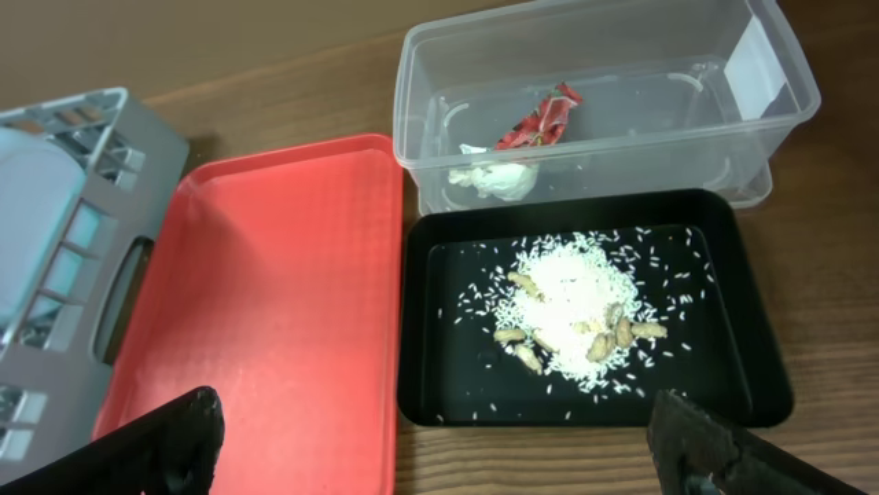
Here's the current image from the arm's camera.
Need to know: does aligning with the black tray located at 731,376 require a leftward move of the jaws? no
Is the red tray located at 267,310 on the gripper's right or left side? left
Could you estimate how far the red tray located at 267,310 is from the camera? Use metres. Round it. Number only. 0.45
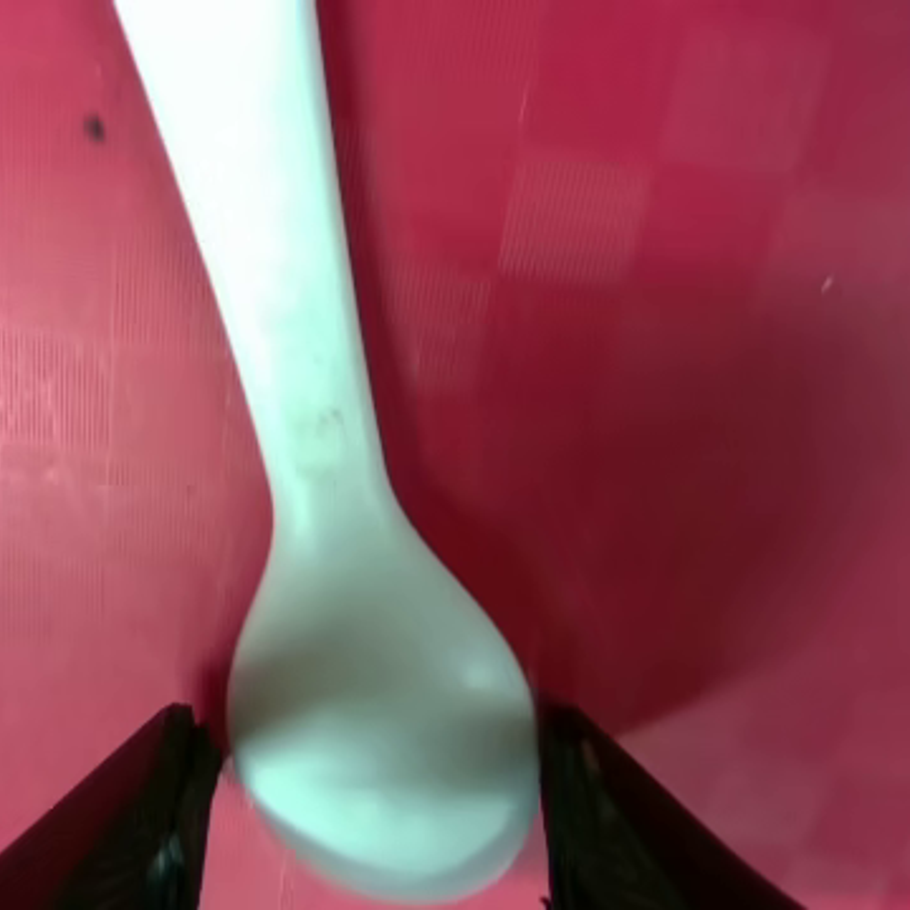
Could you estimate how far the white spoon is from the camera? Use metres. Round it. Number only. 0.09
